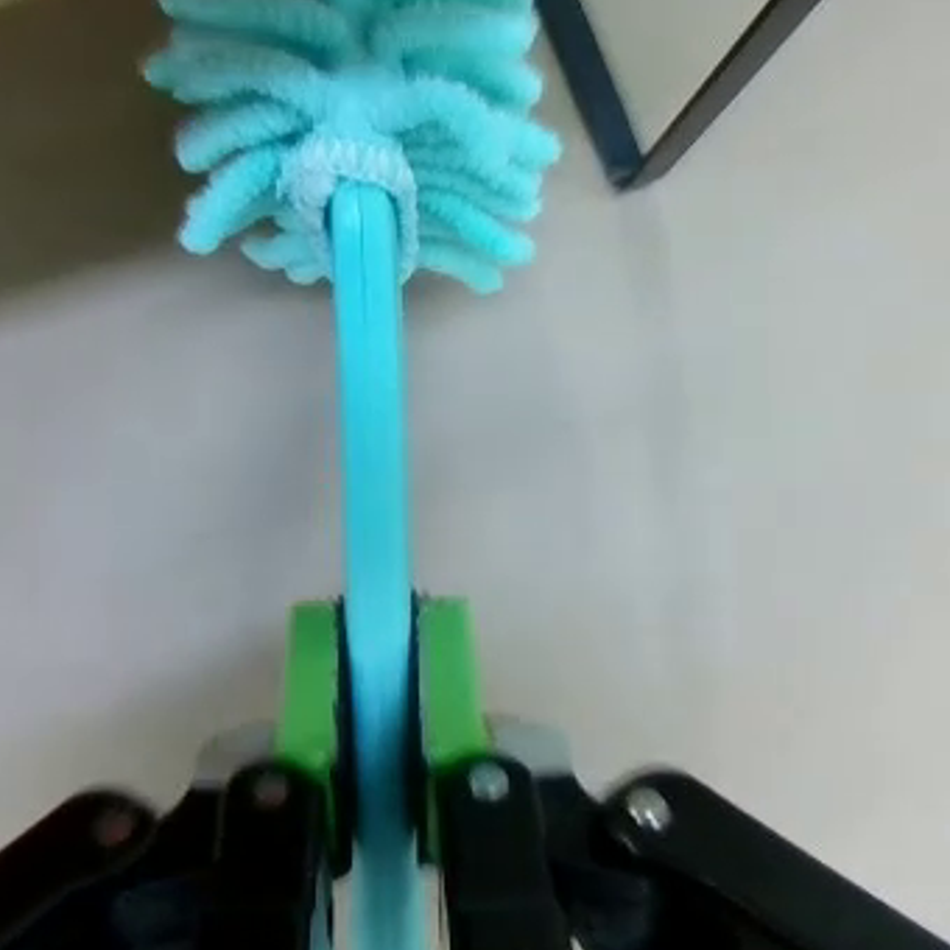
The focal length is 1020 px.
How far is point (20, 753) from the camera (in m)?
0.220
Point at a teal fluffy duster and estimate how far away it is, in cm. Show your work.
Location: (350, 43)
Edges: (179, 135), (537, 75)
Span in pixels = √((537 − 179)² + (135 − 75)²) = 363 px
Actual span ≈ 5.8 cm
Depth = focal length × actual span ÷ span in pixels = 1020 × 5.8 ÷ 363 = 16.3 cm
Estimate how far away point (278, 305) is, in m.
0.238
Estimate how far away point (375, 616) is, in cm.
13.3
